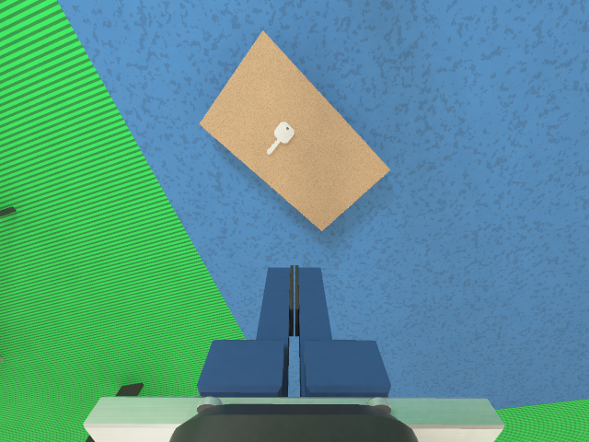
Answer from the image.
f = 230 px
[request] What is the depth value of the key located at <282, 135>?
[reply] Around 34.0cm.
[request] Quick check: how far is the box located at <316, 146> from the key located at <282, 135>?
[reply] About 5.3cm.
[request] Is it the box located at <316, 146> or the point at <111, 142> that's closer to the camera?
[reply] The box located at <316, 146> is nearer.
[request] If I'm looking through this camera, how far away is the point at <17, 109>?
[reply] Looks like 113.7cm.
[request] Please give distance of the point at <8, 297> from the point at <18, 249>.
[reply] About 51.4cm.
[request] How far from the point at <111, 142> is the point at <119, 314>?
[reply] Estimated: 126.6cm.
